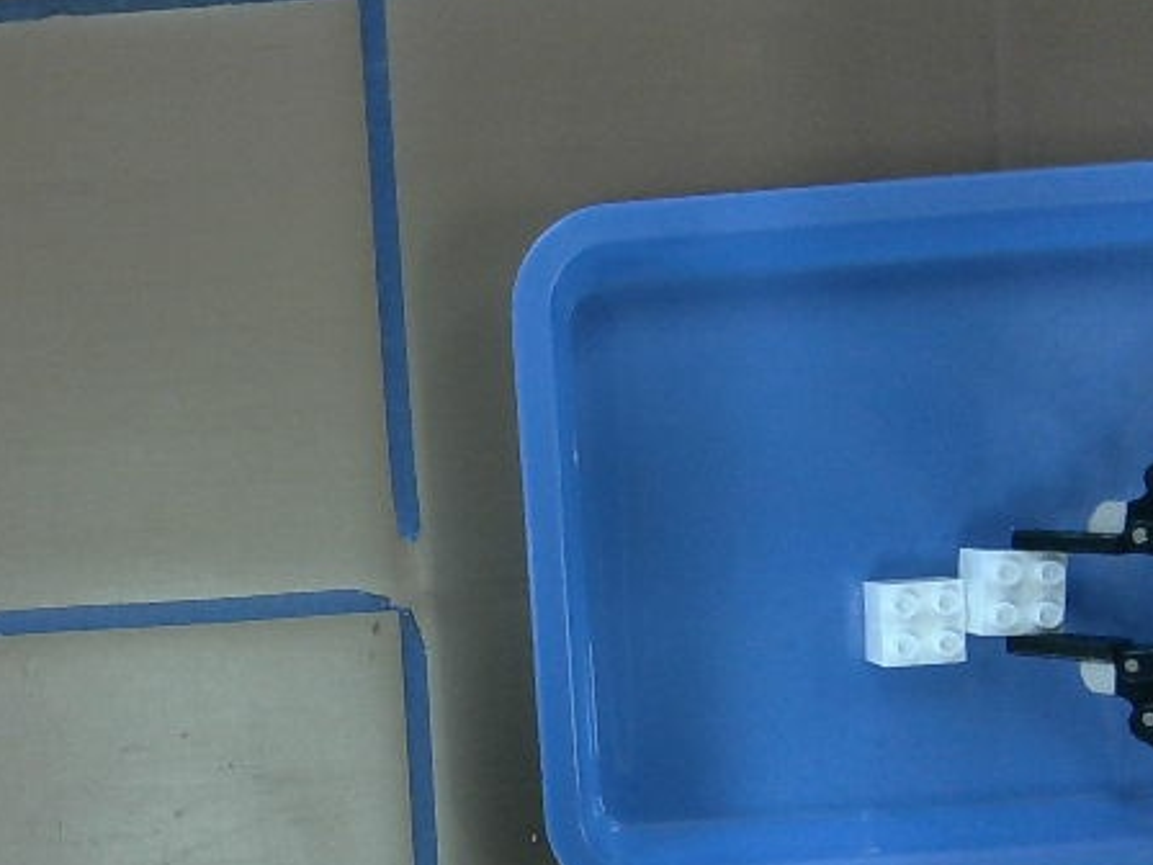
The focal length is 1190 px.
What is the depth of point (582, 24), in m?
0.462
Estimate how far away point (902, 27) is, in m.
0.459
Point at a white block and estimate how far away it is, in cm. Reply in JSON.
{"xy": [914, 619], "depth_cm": 46.1}
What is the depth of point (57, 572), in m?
0.490
